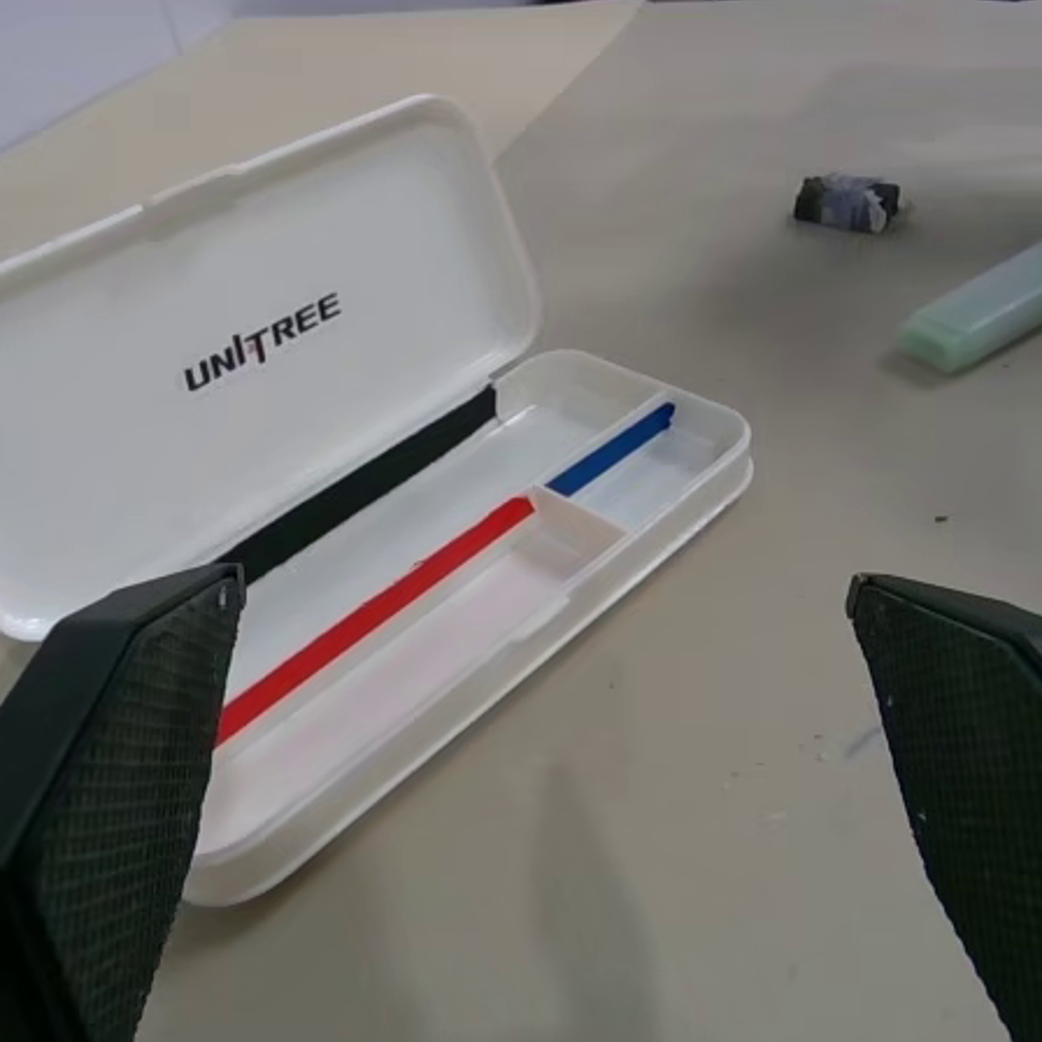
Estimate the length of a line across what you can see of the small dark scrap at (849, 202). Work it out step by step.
Real size ≈ 4.3 cm
Opposite edges: (798, 195), (904, 210)
Apparent size = √((904 − 798)² + (210 − 195)²) = 107 px
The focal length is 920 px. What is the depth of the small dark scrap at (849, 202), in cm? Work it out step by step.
Distance = focal length × real size ÷ apparent size = 920 × 4.3 ÷ 107 = 37.0 cm
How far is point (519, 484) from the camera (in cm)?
28.0
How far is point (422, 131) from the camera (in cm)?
26.1
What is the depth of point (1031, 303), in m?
0.302
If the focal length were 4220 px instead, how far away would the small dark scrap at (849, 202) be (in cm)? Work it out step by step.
Distance = focal length × real size ÷ apparent size = 4220 × 4.3 ÷ 107 = 169.6 cm
